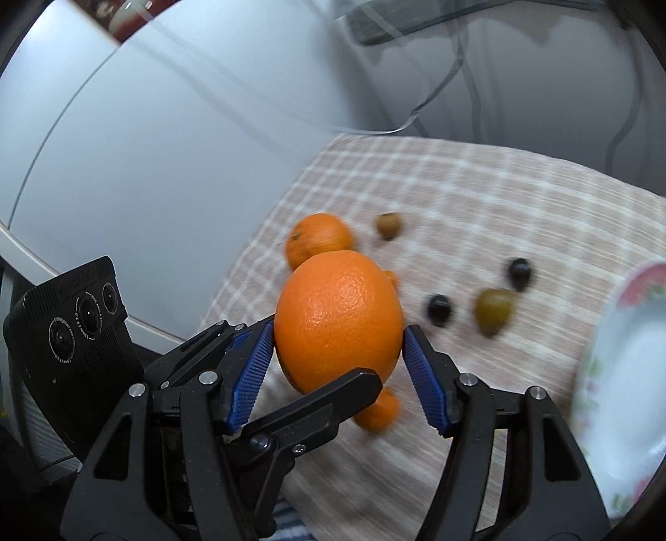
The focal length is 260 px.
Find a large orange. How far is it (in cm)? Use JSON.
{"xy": [338, 312], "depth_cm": 9.8}
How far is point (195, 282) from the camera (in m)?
0.37
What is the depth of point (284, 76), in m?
0.34
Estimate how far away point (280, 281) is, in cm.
30.7
